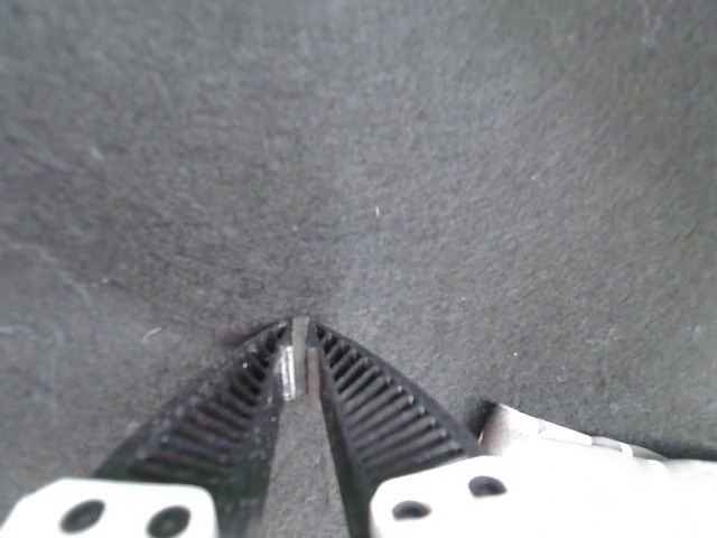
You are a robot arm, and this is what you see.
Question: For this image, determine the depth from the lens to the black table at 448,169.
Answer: 14 cm.

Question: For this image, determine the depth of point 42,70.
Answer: 10 cm.

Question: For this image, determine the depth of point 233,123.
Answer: 12 cm.

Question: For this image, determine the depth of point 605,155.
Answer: 16 cm.

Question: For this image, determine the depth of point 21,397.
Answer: 13 cm.

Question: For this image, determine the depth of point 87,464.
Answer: 13 cm.

